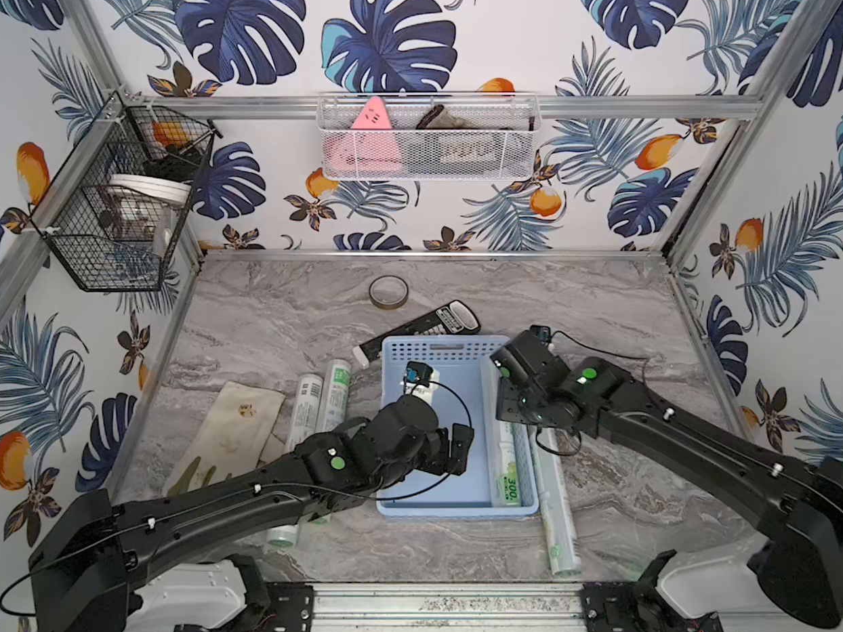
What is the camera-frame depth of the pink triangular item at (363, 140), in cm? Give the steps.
Edge pixels: (363, 105), (363, 175)
True size ≈ 12.2 cm
Size in pixels = 175 - 105 = 70 px
Focal length ≈ 510 px
Depth = focal length · true size / size in pixels = 510 · 12.2 / 70 = 88.9 cm
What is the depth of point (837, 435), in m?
0.797
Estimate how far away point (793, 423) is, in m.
0.887
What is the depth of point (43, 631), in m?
0.418
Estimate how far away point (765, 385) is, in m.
0.962
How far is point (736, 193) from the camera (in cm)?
107.3
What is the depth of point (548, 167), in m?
1.100
